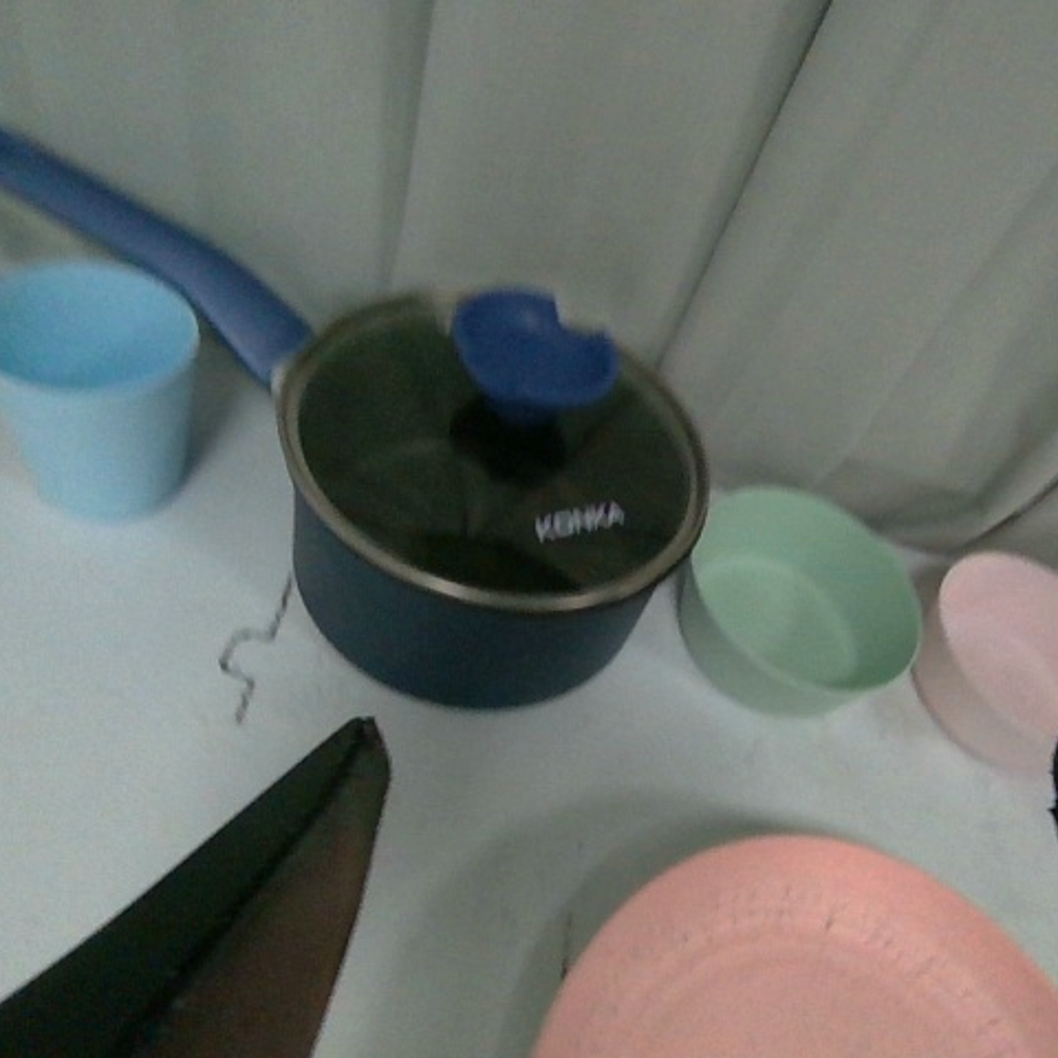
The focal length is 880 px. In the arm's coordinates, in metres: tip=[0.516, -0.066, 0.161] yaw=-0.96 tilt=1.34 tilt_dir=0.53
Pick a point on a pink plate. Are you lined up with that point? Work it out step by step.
Pink plate: pixel (810, 959)
Going straight down, the gripper lands: below the image
Offset right in the image ≈ 0.148 m
Offset up in the image ≈ 0.071 m
Image right, in the arm's axes = (cos(yaw), sin(yaw)) = (cos(-0.96), sin(-0.96)) = (0.574, -0.819)
Image up, in the arm's axes = (-sin(yaw), cos(yaw)) = (0.819, 0.574)
Move = offset right * image right + offset up * image up = 0.148 * (0.574, -0.819) + 0.071 * (0.819, 0.574) = (0.143, -0.080) m
New position = tip + move = (0.516, -0.066) + (0.143, -0.080) = (0.659, -0.146) m
Length of the move = sqrt(0.143^2 + (-0.080)^2) = 0.164 m
Lined up (within 0.02 m)? 0.164 >= 0.02, so no
